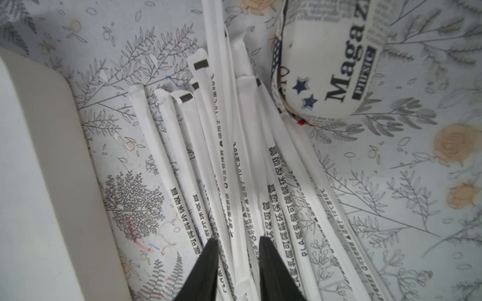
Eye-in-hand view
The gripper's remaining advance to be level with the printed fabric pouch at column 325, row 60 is 41 millimeters.
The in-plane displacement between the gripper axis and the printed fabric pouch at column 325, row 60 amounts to 47 millimeters right and 88 millimeters up.
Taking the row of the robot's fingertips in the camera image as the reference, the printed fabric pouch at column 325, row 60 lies above it.
